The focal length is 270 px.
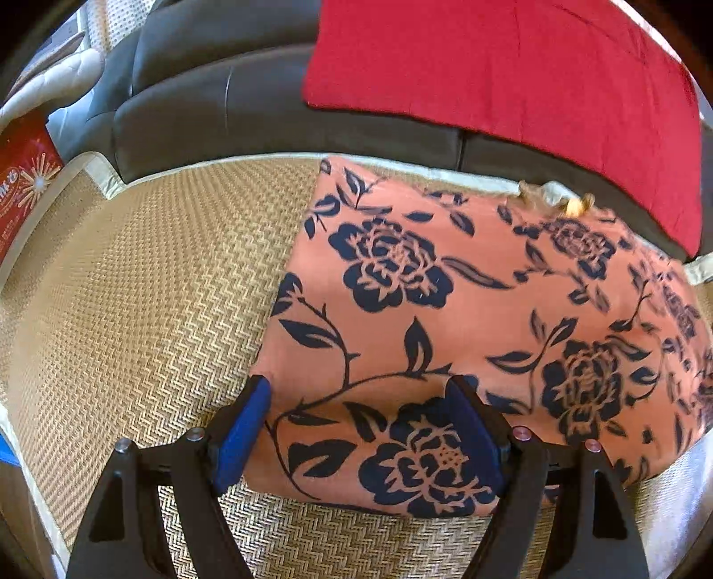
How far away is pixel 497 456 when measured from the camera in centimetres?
6.4

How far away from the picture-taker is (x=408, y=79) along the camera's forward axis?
25.4 cm

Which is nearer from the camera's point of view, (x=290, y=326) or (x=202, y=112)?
(x=290, y=326)

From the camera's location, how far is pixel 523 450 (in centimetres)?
6.1

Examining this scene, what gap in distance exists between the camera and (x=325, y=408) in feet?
0.374

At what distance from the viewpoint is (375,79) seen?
0.259 m

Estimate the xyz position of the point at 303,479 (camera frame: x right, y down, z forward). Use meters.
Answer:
(-0.022, 0.077, 0.100)

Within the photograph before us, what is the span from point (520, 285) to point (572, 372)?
0.066 metres

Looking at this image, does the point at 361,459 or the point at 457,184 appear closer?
the point at 361,459

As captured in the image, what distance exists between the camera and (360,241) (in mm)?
158

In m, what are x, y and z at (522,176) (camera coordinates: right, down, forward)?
(0.242, -0.182, 0.312)

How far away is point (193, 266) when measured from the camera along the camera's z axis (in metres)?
0.198

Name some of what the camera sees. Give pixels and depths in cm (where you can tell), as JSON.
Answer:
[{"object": "red cloth", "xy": [513, 80]}, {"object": "dark grey sofa", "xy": [214, 107], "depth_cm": 28.9}, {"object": "red printed box", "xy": [22, 187]}, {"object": "woven straw mat", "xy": [147, 290]}]

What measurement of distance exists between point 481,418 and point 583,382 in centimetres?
10.0

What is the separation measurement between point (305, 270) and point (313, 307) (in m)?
0.021

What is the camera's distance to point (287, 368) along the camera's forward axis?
120mm

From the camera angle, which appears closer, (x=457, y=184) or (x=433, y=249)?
(x=433, y=249)

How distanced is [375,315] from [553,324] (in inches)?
4.48
